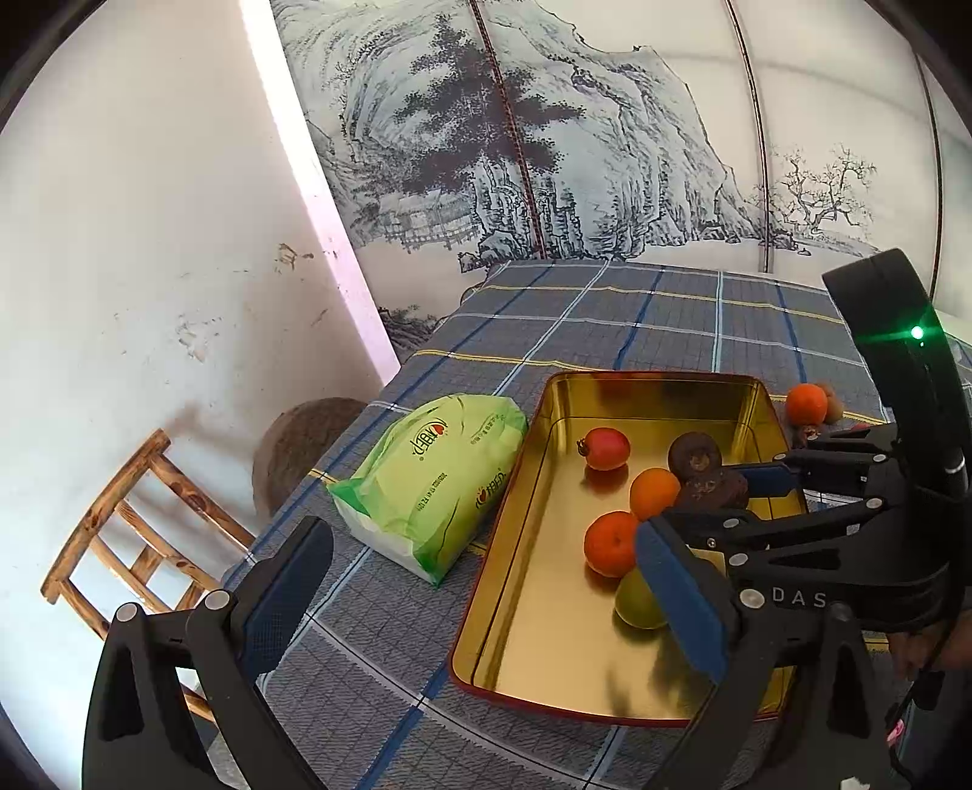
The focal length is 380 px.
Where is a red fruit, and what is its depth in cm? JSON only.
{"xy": [605, 448], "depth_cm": 25.2}
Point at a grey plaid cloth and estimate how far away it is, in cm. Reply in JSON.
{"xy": [362, 692], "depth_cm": 17.2}
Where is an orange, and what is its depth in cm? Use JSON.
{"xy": [656, 489], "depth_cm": 20.7}
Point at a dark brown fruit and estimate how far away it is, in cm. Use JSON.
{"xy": [693, 454], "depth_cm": 22.4}
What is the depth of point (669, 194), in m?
0.569
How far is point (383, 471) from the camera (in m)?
0.226
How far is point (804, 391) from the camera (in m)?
0.223
